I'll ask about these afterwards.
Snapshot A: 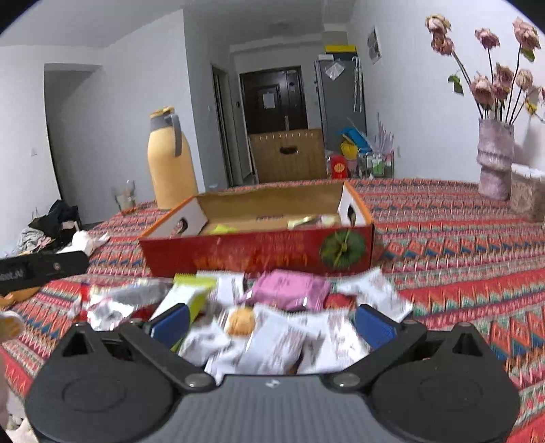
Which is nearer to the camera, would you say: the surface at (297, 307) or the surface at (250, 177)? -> The surface at (297, 307)
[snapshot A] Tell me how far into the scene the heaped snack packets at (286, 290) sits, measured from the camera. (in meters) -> About 0.27m
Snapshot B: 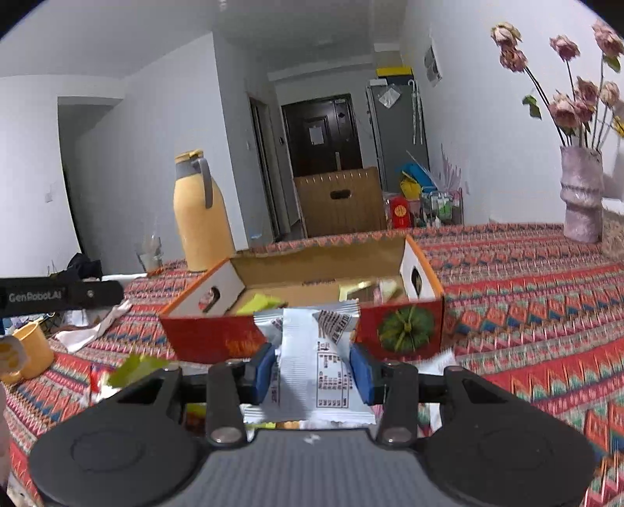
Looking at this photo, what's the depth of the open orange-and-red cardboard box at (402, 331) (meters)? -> About 0.28m
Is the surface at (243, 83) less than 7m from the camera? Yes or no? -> Yes
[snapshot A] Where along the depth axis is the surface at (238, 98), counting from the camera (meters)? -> About 4.18m
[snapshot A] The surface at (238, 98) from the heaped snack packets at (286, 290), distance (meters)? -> About 4.87m
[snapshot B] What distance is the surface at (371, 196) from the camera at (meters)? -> About 1.27m
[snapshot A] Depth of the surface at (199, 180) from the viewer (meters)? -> About 2.89m
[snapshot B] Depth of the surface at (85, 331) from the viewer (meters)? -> About 0.43m
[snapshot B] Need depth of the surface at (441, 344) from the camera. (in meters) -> About 0.30m
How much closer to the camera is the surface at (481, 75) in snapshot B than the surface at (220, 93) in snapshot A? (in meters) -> 2.45m
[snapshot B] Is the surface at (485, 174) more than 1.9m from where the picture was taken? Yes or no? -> No
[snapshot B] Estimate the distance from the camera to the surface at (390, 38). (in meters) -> About 2.57m
